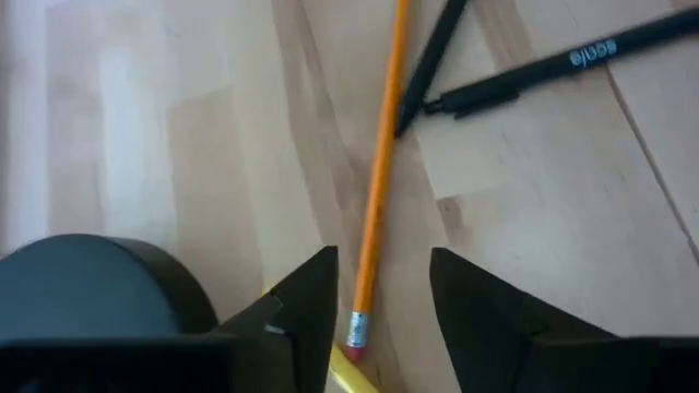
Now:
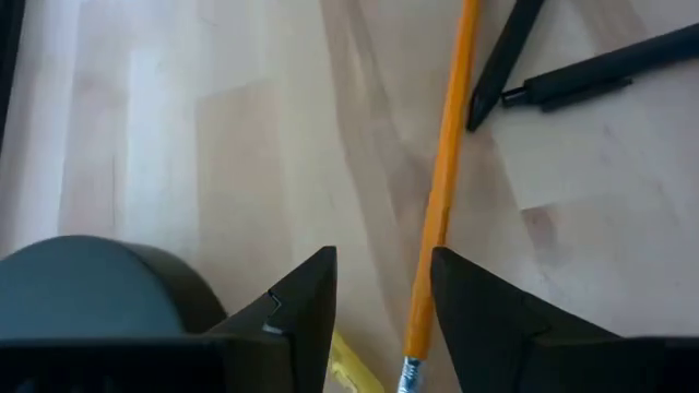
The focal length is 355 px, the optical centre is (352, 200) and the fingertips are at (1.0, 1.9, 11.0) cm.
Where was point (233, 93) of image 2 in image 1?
[200, 100]
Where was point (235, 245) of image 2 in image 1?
[209, 237]
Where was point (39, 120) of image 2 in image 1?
[17, 123]
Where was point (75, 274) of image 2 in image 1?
[74, 268]
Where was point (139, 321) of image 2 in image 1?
[134, 313]
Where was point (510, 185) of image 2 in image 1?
[429, 179]
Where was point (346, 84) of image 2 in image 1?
[297, 92]
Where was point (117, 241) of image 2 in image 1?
[108, 238]
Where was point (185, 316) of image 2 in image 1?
[173, 300]
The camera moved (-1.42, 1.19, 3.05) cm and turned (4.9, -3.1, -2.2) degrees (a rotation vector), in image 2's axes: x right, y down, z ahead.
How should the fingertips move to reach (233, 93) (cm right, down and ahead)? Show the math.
In image 1: (200, 100)
Lens distortion: small
Without the rotation = (200, 100) rotated by (-4.9, 3.1, 2.2) degrees = (228, 129)
Shift in y = 129 - 93 = 36 px
Pixels from centre = 129 - 200 = -71 px
Depth = (focal length * move down - pixels from centre * move ahead) / shift = (355 * 1.19 - (-71) * 3.05) / 36 = (422.45 - (-216.55)) / 36 = 639 / 36 = 17.8 cm
Right of the camera = (x - centre x) * depth / focal length = (233 - 352) * 17.8 / 355 = -6.0 cm
Down from the camera = (y - centre y) * depth / focal length = (93 - 200) * 17.8 / 355 = -5.4 cm
From the fingertips = (right, down, depth) - fingertips = (-6.0, -5.4, 17.8) - (1.0, 1.9, 11.0) = (-7.0, -7.3, 6.8) cm
Would the fingertips close on that exact spot? no
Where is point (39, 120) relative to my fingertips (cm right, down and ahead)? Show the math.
In image 1: (17, 123)
Lens distortion: small
Without the rotation = (17, 123) rotated by (-4.9, 3.1, 2.2) degrees = (59, 146)
Shift in y = 146 - 120 = 26 px
Pixels from centre = 146 - 200 = -54 px
Depth = (focal length * move down - pixels from centre * move ahead) / shift = (355 * 1.19 - (-54) * 3.05) / 26 = (422.45 - (-164.7)) / 26 = 587.15 / 26 = 22.6 cm
Right of the camera ~ -20.2 cm
Down from the camera ~ -5.1 cm
From the fingertips = (right, down, depth) - fingertips = (-20.2, -5.1, 22.6) - (1.0, 1.9, 11.0) = (-21.2, -7.0, 11.6) cm
Would the fingertips close on that exact spot? no
